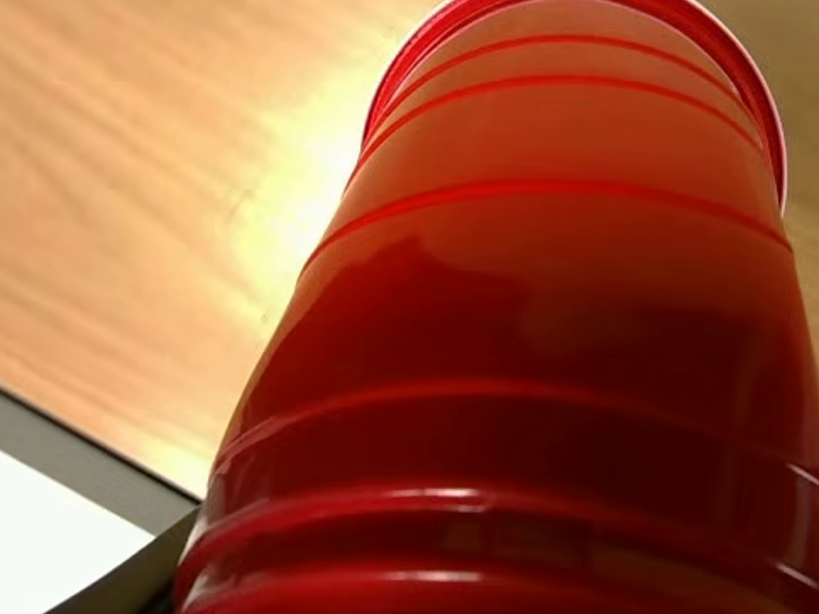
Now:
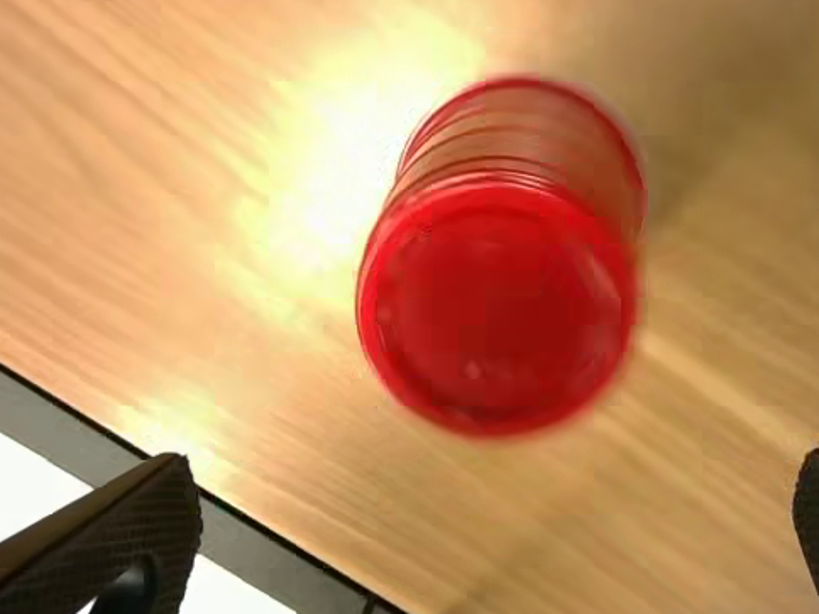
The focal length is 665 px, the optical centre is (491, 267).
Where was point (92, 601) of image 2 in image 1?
on the gripper
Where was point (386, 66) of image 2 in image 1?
[335, 79]
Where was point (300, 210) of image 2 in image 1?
[265, 220]
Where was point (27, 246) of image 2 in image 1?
[15, 270]
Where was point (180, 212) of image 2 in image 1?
[154, 229]
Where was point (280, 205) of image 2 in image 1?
[246, 217]
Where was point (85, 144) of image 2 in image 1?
[62, 171]
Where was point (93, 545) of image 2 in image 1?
on the gripper
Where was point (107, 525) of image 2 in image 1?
on the gripper
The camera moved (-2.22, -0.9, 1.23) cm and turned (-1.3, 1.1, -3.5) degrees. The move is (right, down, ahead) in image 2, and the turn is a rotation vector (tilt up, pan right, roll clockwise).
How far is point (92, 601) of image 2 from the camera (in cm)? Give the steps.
In image 1: it moves with the camera, so can't triangulate
Depth ~ 6.4 cm
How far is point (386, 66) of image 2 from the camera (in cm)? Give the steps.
In image 1: (335, 79)
Lens distortion: small
Corrected for the turn = (335, 79) rotated by (1.3, -1.1, 3.5) degrees = (333, 52)
Shift in x = 333 - 386 = -53 px
Pixels from centre = 333 - 491 = -158 px
Depth = (focal length * move right - pixels from centre * move ahead) / shift = (665 * (-2.22) - (-158) * 1.23) / (-53) = (-1476.3 - (-194.34)) / (-53) = -1281.96 / (-53) = 24.2 cm
